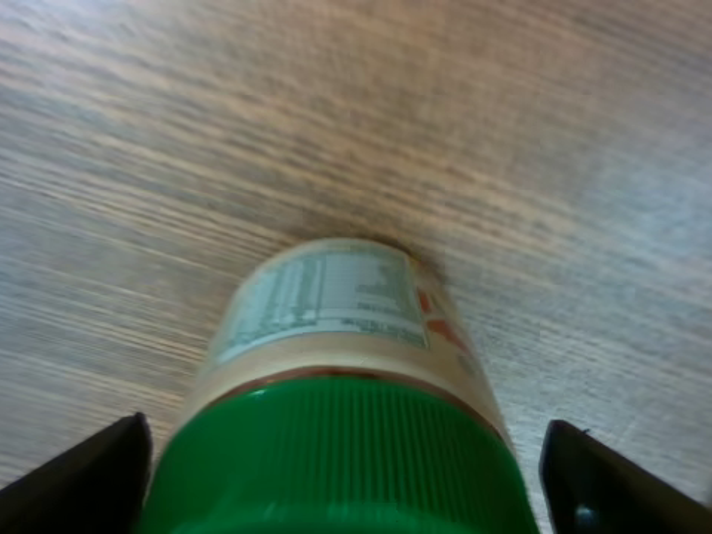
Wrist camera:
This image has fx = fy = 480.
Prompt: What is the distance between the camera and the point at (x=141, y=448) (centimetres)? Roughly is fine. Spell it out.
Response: nine centimetres

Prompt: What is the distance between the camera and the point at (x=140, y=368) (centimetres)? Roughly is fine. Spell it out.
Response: fifteen centimetres

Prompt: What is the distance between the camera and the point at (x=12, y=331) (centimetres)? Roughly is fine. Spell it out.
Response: fourteen centimetres

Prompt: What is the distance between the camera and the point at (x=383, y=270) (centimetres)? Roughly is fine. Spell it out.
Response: eleven centimetres

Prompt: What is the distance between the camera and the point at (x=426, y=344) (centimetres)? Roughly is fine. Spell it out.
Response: eight centimetres

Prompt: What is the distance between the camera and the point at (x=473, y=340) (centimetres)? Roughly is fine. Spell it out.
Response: fourteen centimetres

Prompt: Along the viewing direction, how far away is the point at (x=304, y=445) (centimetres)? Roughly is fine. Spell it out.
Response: six centimetres

